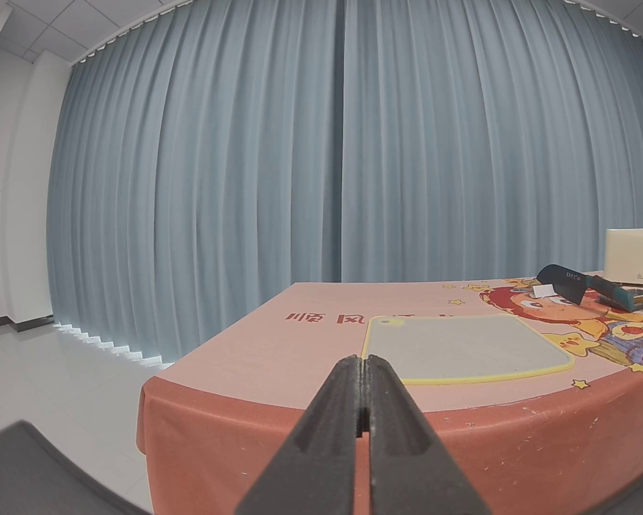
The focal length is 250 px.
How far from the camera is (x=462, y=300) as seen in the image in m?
0.490

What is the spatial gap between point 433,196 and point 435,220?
120 millimetres

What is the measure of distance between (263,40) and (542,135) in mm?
1794

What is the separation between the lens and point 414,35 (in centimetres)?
102.4

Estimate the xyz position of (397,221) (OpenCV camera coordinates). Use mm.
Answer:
(378, -180, 1187)

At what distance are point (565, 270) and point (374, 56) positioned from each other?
1382 millimetres

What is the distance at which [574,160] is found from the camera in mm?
924

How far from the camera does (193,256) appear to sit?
1400 mm

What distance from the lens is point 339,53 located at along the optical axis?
1122 mm

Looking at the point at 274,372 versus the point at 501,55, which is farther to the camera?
the point at 501,55

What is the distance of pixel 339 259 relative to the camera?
3.982ft

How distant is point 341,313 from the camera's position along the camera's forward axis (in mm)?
460

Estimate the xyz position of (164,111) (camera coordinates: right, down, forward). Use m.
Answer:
(-1.082, -0.941, 1.357)

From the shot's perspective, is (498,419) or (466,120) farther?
(466,120)

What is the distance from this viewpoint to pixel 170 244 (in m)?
1.429

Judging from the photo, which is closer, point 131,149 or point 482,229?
point 482,229

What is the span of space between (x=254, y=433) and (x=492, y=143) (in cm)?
145.9

